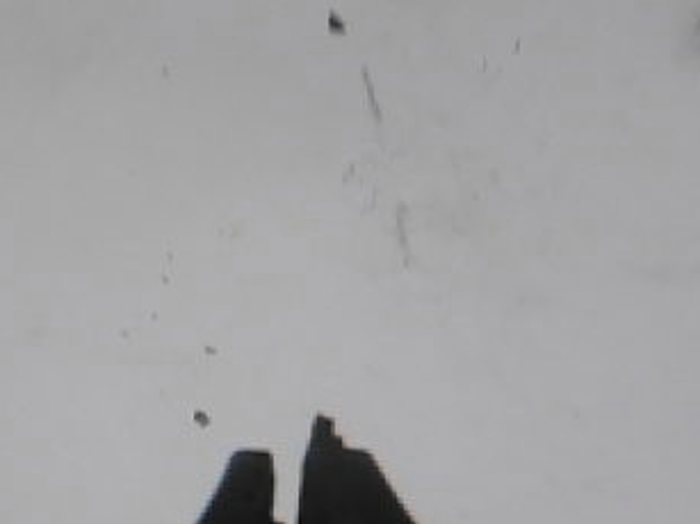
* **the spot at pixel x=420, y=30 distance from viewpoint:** 38.7 centimetres
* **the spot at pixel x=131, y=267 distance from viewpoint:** 34.4 centimetres
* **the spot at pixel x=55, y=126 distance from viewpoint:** 36.7 centimetres
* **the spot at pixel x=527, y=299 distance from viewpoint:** 34.1 centimetres
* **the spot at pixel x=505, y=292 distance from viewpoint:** 34.2 centimetres
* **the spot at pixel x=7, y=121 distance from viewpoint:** 36.8 centimetres
